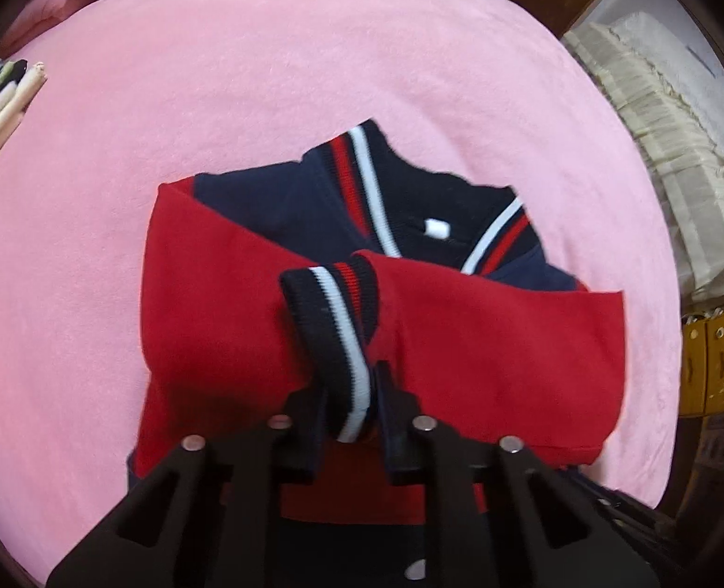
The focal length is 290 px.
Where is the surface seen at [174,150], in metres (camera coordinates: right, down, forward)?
(-0.149, -0.115, 0.171)

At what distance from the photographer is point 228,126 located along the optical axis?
0.621ft

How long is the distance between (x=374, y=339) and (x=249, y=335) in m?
0.06

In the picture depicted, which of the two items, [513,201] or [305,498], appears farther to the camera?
[513,201]

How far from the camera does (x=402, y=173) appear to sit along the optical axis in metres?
0.19

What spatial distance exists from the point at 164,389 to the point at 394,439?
0.11 meters

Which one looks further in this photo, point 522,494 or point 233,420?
point 233,420

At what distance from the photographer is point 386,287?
0.14m

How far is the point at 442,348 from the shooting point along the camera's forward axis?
0.14 m

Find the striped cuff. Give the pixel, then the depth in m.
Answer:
(334, 320), 0.111 m

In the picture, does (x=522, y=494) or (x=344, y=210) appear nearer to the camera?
(x=522, y=494)

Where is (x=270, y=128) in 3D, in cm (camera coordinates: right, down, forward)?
(-7.4, -13.6, 19.9)

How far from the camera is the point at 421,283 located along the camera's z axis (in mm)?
146

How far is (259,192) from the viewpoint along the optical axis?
0.543 ft

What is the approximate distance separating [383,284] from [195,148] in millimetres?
183

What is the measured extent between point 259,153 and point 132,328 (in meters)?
0.15

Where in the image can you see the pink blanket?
(268, 87)

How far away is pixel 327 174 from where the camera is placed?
0.579ft

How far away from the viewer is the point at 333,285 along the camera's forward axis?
11.6 centimetres
